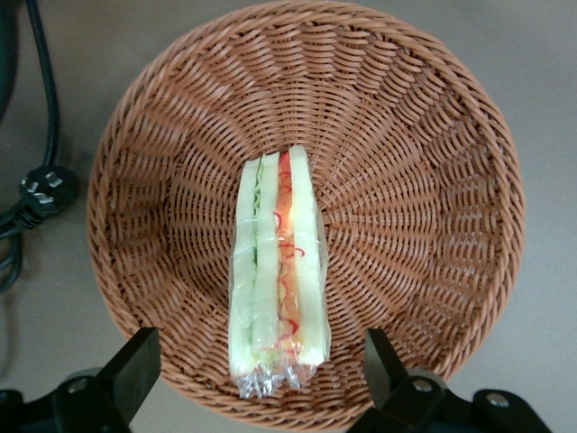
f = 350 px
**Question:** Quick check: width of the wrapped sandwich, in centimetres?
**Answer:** 5.3

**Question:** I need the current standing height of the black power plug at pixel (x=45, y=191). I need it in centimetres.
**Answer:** 3.1

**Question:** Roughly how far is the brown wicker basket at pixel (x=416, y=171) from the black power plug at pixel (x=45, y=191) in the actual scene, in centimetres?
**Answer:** 28.1

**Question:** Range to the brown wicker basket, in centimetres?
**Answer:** 26.4

